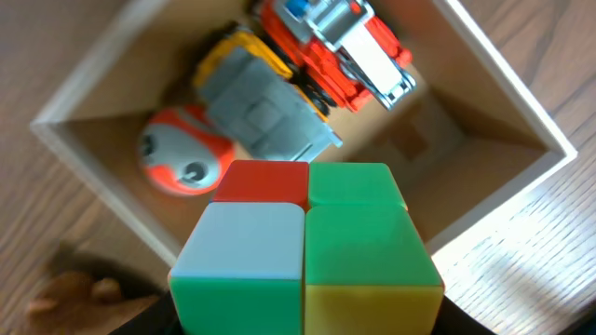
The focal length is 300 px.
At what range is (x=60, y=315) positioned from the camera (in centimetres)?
23.9

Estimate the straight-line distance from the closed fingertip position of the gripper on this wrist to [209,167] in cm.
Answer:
10.4

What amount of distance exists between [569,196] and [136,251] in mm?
373

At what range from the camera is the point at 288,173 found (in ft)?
0.28

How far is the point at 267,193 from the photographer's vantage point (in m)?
0.08

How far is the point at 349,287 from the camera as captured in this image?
5.5 cm

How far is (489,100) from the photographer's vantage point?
0.541 ft

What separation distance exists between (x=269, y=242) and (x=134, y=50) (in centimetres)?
15.9

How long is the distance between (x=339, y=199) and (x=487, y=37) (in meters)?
0.22

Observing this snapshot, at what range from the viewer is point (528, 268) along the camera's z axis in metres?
0.25

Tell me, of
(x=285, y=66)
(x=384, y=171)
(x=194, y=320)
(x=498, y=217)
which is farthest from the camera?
(x=498, y=217)

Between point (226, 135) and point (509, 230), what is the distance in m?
0.24

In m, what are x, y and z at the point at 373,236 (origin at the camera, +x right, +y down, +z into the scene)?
(0.016, 0.015, 0.065)

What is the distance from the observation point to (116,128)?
0.19 meters

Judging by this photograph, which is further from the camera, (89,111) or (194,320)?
(89,111)

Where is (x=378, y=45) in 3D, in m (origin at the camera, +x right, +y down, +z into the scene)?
(0.041, -0.064, 0.157)

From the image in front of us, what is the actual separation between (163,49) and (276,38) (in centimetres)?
7.0

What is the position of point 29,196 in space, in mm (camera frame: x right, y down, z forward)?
(-254, 27, 281)

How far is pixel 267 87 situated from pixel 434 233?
4.67 inches

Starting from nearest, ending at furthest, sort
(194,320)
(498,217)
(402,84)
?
(194,320) < (402,84) < (498,217)

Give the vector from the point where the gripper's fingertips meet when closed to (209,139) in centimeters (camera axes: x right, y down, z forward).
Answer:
(-5.2, -5.1, 8.4)

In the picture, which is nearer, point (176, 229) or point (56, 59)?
point (176, 229)

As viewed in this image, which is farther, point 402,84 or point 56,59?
point 56,59

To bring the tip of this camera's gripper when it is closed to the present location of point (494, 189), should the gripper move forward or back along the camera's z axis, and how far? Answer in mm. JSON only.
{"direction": "forward", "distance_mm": 54}

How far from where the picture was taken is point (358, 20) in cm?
14.9

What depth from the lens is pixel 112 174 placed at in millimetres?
170

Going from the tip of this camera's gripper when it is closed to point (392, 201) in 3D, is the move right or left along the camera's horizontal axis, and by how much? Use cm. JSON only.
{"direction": "right", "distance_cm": 2.4}
